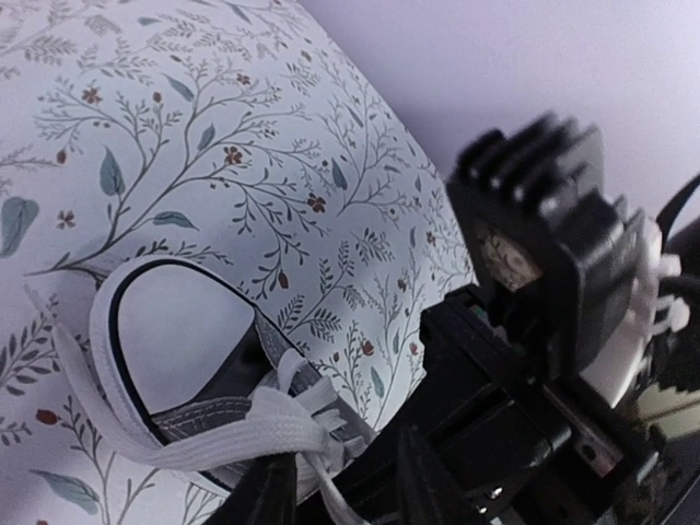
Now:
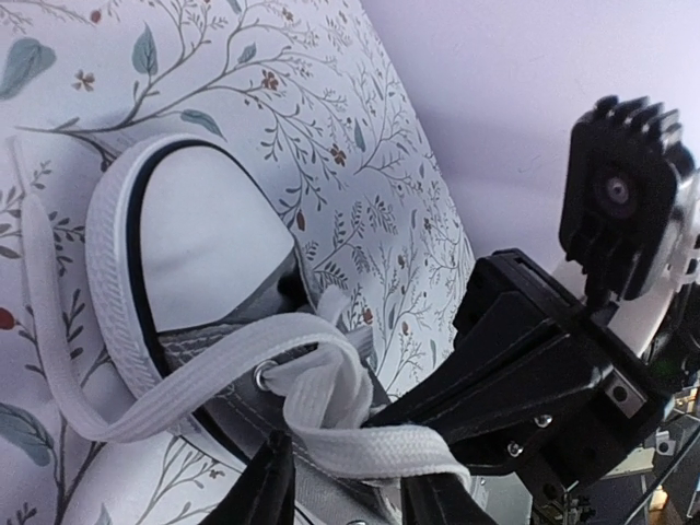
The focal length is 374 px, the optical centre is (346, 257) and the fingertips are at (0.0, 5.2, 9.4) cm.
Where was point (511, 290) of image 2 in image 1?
[452, 349]
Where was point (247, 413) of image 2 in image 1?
[232, 466]
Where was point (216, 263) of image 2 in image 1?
[180, 359]
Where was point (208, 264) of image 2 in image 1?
[174, 361]
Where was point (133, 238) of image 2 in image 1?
[118, 354]
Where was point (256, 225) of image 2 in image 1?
[211, 319]
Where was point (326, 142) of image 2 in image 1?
[301, 195]
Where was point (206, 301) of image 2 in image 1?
[178, 388]
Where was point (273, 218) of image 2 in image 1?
[232, 304]
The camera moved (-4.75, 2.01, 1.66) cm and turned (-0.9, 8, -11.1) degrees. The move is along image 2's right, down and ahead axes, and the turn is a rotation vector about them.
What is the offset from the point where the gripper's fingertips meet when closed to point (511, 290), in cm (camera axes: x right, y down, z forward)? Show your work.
Same point in image 1: (452, 349)
Lens distortion: small
Without the rotation = (452, 349) rotated by (0.9, -8, 11.1) degrees = (379, 354)
Parallax in x = 379 − 511 = -132 px
Pixels from centre = 379 − 346 = 33 px
Depth = (focal length × move right − pixels from centre × move ahead) ÷ parallax = (374 × (-4.75) − 33 × 1.66) ÷ (-132) = (-1776.5 − 54.78) ÷ (-132) = -1831.28 ÷ (-132) = 13.9 cm
Right of the camera ≈ 6.6 cm
Down from the camera ≈ 1.3 cm
From the fingertips = (right, down, depth) − fingertips = (6.6, 1.3, 13.9) − (0.0, 5.2, 9.4) = (6.6, -3.9, 4.5) cm
Between the fingers? no
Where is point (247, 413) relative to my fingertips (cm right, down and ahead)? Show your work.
Same point in image 1: (232, 466)
Lens distortion: too large to triangulate
Estimated depth ≈ 9.8 cm
Right of the camera ≈ -2.8 cm
Down from the camera ≈ 4.5 cm
From the fingertips = (right, down, depth) − fingertips = (-2.8, 4.5, 9.8) − (0.0, 5.2, 9.4) = (-2.8, -0.7, 0.4) cm
Between the fingers? maybe
